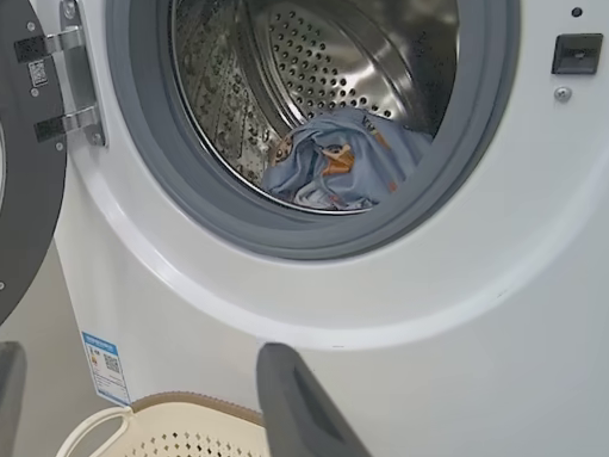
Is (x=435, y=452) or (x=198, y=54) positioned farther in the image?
(x=198, y=54)

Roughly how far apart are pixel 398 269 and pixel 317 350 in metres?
0.104

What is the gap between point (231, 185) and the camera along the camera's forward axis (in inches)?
22.98

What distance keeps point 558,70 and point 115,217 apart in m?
0.392

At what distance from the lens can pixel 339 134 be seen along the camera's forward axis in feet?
1.990

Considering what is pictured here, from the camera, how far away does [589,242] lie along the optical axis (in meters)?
0.394

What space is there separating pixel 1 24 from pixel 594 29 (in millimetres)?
408

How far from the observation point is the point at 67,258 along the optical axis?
0.654 m

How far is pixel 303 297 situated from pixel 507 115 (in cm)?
21.6

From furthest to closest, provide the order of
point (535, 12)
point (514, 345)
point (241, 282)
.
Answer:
point (241, 282) > point (514, 345) > point (535, 12)

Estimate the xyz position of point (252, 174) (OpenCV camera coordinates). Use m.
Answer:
(-0.055, -0.056, 0.620)

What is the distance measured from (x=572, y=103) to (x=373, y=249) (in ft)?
0.536

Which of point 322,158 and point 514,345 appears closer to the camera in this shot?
point 514,345

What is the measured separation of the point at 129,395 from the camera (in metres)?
0.714

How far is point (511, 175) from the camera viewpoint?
0.416 meters

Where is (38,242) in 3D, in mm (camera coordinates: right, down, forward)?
(-249, 12, 518)

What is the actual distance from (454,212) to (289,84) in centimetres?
37.1

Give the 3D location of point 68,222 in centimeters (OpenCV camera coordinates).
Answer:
(-26.2, -0.9, 62.3)

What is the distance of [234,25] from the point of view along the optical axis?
72.2cm

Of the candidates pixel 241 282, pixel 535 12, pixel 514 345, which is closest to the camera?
pixel 535 12

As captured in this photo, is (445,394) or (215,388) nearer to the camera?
(445,394)

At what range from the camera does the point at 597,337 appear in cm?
41.5

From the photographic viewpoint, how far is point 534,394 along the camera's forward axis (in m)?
0.451
